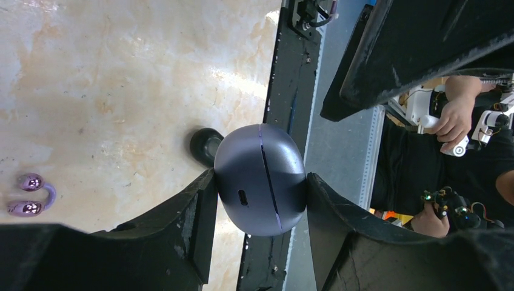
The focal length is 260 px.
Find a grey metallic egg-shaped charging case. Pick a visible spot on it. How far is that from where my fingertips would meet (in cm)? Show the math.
Where the fingertips would meet: at (261, 179), depth ≈ 14.9 cm
Grey metallic egg-shaped charging case: at (259, 169), depth ≈ 12.5 cm
Ahead = object depth - fingertip depth = 12.5 - 14.9 = -2.4 cm
Right of the fingertips ≈ -0.1 cm
Down from the fingertips ≈ -0.8 cm
Distance = √(ahead² + right² + down²) = √((-2.4)² + (-0.1)² + (-0.8)²) = 2.5 cm
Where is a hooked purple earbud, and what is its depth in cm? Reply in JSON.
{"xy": [31, 182], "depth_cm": 17.9}
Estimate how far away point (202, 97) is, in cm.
28.9
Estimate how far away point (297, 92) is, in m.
0.43
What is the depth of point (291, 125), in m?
0.43
